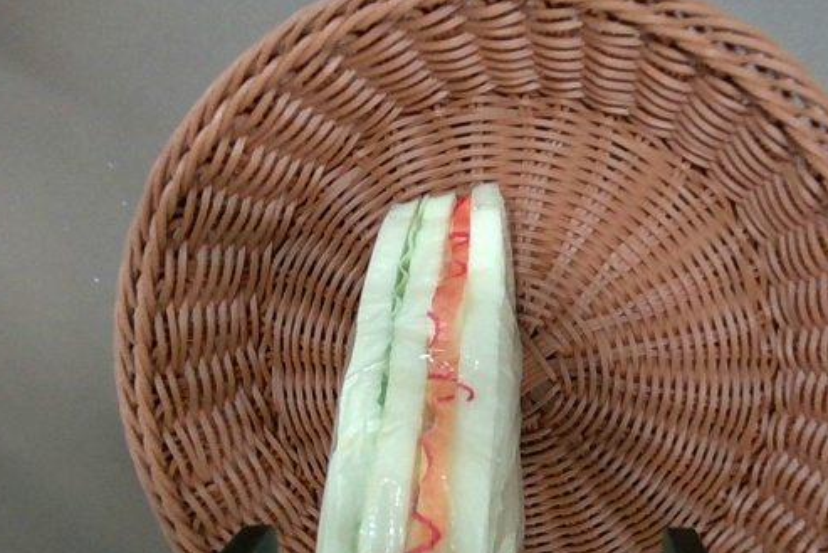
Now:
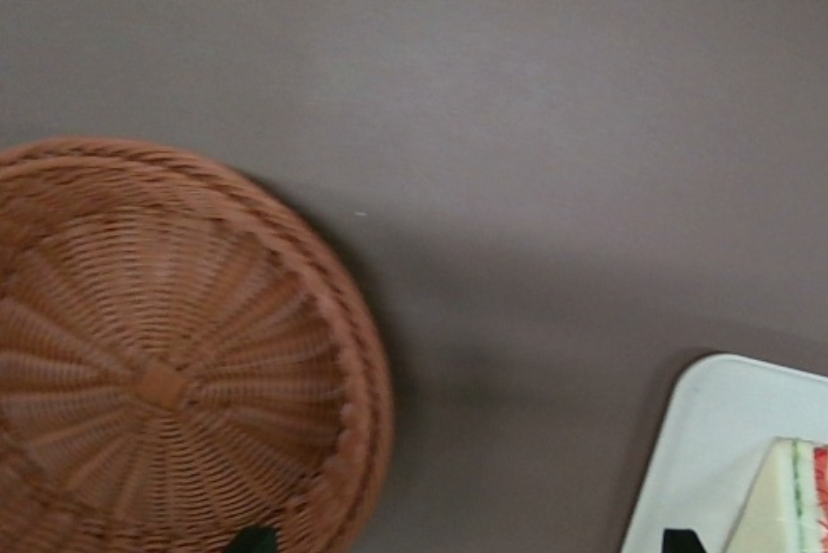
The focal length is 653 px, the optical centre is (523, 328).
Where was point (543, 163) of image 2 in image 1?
out of view
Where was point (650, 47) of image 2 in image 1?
out of view
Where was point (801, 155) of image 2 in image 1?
out of view
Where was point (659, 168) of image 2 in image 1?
out of view
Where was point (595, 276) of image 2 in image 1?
out of view
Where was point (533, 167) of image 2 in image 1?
out of view
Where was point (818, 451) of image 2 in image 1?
out of view
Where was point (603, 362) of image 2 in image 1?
out of view
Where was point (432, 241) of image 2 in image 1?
out of view
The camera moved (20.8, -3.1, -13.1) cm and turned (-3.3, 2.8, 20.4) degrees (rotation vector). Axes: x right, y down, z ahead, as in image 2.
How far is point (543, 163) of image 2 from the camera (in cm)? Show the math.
In image 1: out of view, so can't triangulate
Depth ~ 39.7 cm
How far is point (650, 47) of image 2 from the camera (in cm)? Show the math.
In image 1: out of view, so can't triangulate
Depth ~ 38.4 cm
